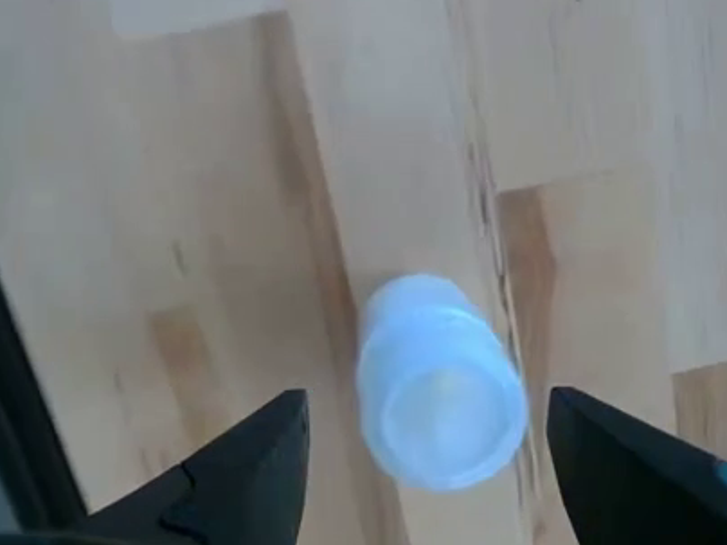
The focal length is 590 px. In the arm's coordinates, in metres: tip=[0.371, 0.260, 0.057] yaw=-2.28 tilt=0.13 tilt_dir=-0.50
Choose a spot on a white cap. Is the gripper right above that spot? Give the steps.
White cap: at (439, 384)
Spot straight below the gripper: (438, 410)
Gap right in the picture ~ 0.000 m
Gap up in the picture ~ 0.006 m
Picture right, in the arm's axes = (cos(yaw), sin(yaw)) = (cos(-2.28), sin(-2.28)) = (-0.651, -0.759)
Picture up, in the arm's axes = (-sin(yaw), cos(yaw)) = (0.759, -0.651)
Move = gap right * picture right + gap up * picture up = 0.000 * (-0.651, -0.759) + 0.006 * (0.759, -0.651) = (0.005, -0.004) m
Goal = tip + move = (0.371, 0.260) + (0.005, -0.004) = (0.376, 0.256) m
Distance to move = sqrt(0.005**2 + (-0.004)**2) = 0.006 m
Lined up (within 0.02 m)? 0.006 < 0.02, so yes
